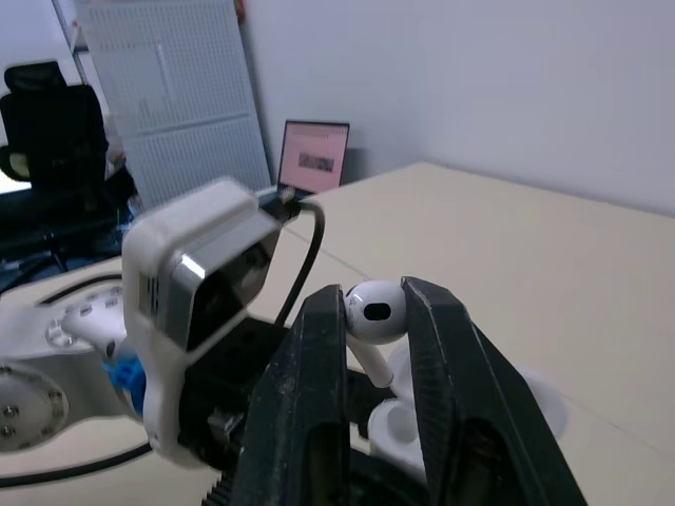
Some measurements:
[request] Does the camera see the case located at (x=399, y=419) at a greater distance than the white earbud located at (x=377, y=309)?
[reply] Yes.
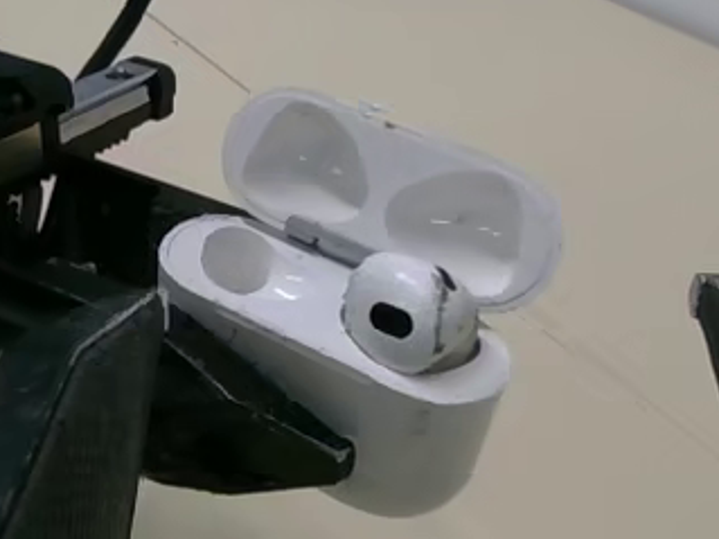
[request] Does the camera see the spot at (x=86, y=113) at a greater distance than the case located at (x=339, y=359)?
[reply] Yes.
